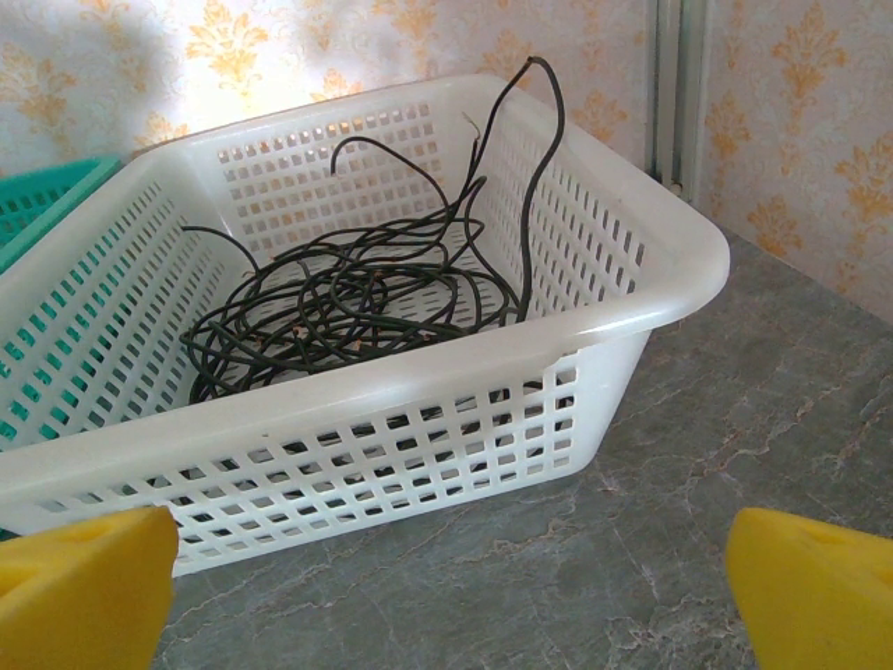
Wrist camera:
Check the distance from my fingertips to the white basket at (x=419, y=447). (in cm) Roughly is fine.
8 cm.
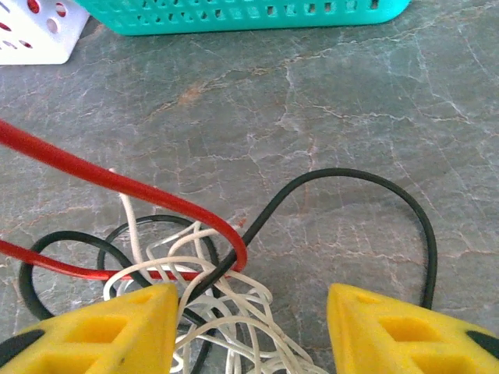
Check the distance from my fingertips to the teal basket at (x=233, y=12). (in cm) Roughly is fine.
16 cm.
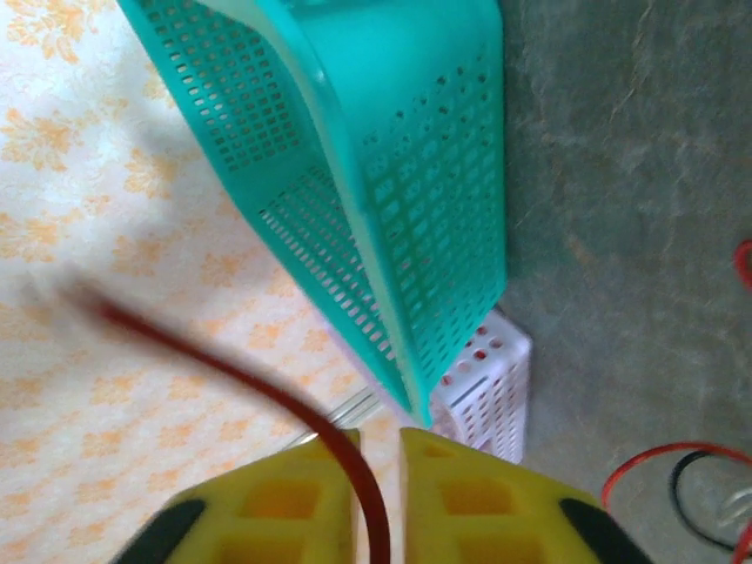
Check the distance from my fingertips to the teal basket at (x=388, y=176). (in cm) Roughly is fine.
9 cm.
